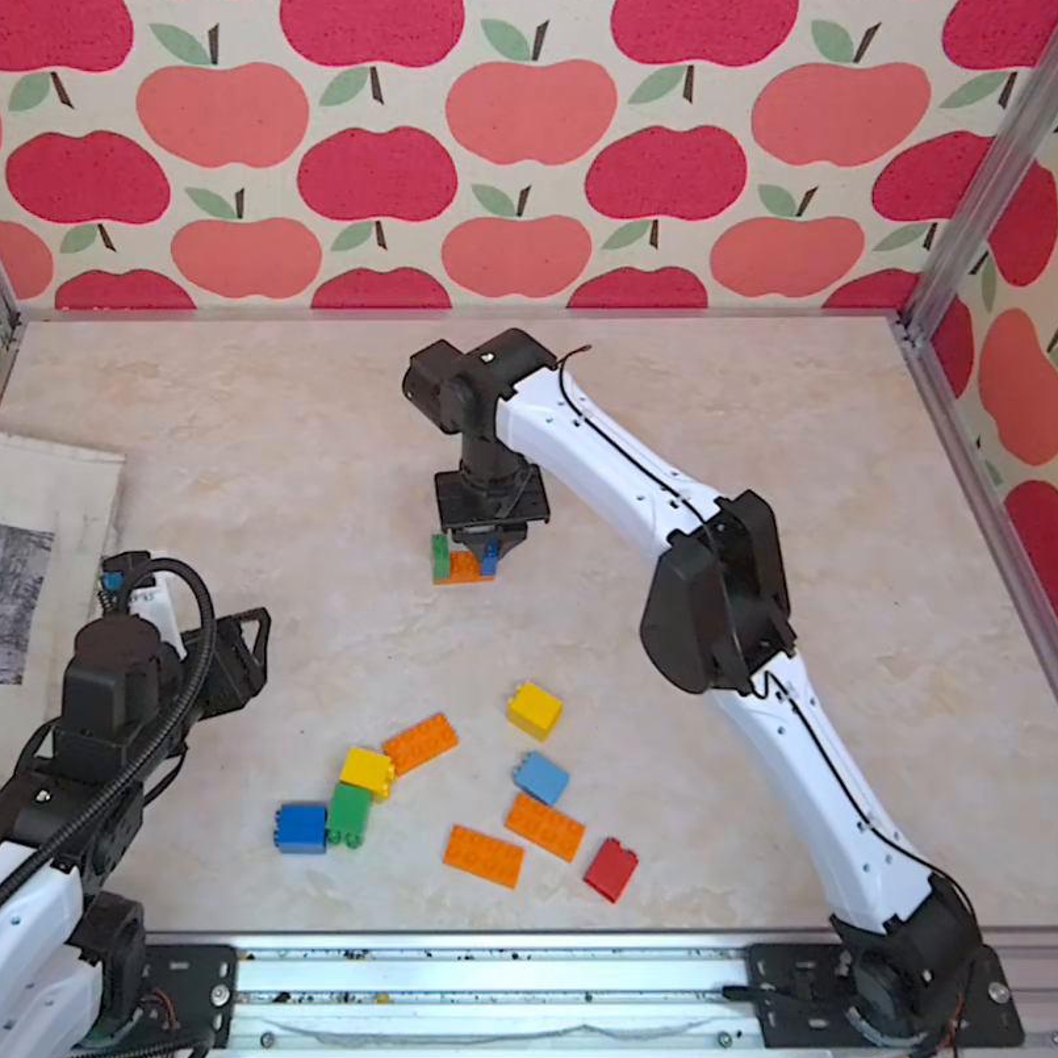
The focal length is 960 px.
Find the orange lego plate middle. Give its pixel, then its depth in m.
(531, 819), 0.834 m
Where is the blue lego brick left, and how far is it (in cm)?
(299, 828), 81.4 cm
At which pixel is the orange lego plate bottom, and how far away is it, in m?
(486, 860), 0.812 m
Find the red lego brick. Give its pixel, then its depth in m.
(611, 869), 0.806 m
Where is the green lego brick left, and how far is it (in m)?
(348, 806), 0.832 m
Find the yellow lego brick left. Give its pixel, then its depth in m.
(372, 770), 0.844 m
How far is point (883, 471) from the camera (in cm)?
108.1
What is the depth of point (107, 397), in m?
1.165
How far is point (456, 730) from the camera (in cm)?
89.1
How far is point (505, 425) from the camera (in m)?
0.746
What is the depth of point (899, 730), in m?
0.892
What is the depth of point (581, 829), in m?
0.831
